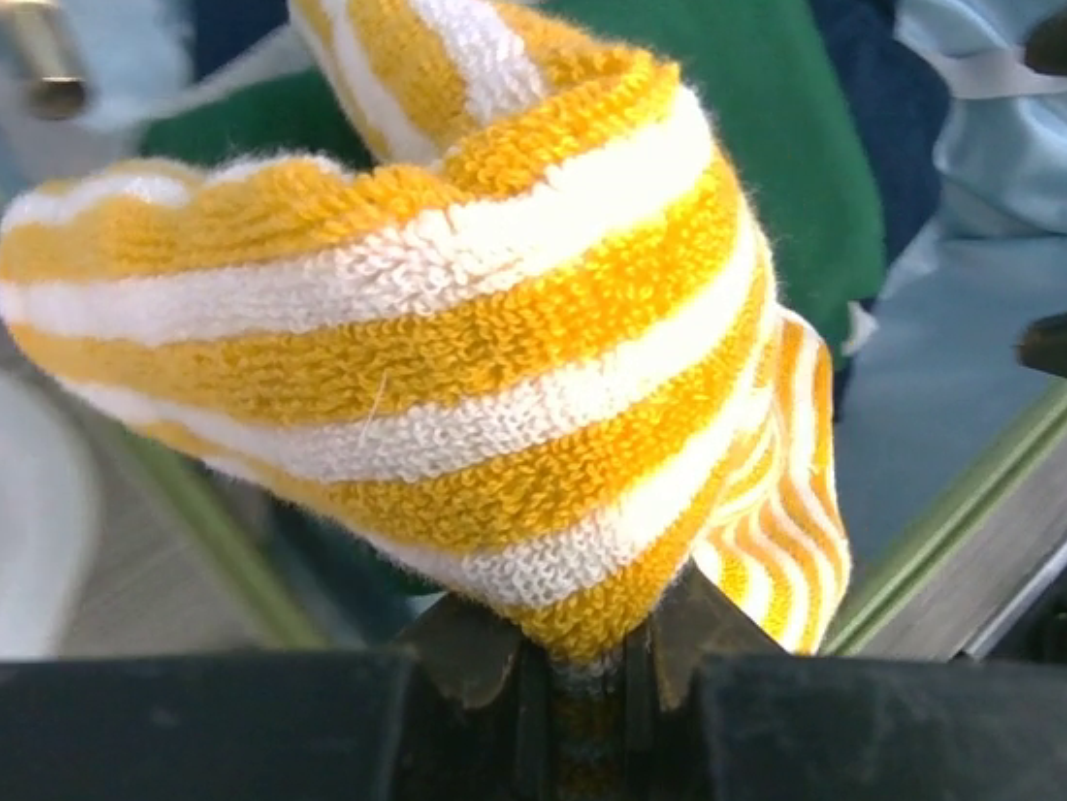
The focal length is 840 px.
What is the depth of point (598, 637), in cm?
8.2
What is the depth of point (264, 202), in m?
0.07
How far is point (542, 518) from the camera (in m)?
0.08
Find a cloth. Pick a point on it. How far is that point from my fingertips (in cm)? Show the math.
Where the fingertips would meet: pixel (587, 513), depth ≈ 14.9 cm
Cloth: pixel (466, 340), depth ≈ 7.2 cm
Ahead = object depth - fingertip depth = 7.2 - 14.9 = -7.7 cm
Right of the fingertips ≈ -0.9 cm
Down from the fingertips ≈ -2.4 cm
Straight-line distance = √(ahead² + right² + down²) = √((-7.7)² + (-0.9)² + (-2.4)²) = 8.1 cm
